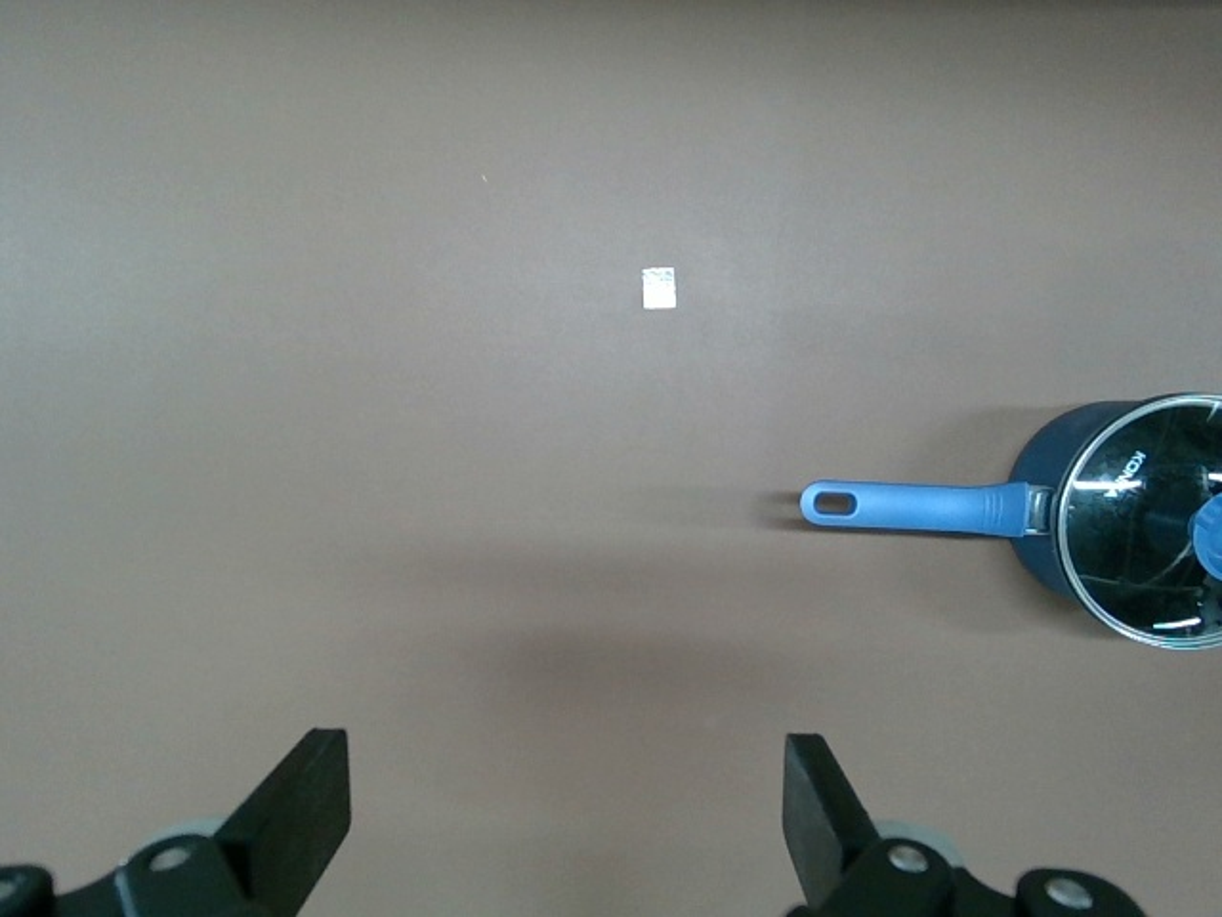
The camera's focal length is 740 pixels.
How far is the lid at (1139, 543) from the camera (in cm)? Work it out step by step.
Physical size ~ 15.8 cm
Edges: (1139, 407), (1139, 639)
Size in pixels = 639 - 407 = 232 px
Depth = focal length * physical size / size in pixels = 740 * 15.8 / 232 = 50.4 cm
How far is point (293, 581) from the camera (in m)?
0.604
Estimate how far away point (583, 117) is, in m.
0.560
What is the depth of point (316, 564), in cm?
60.2
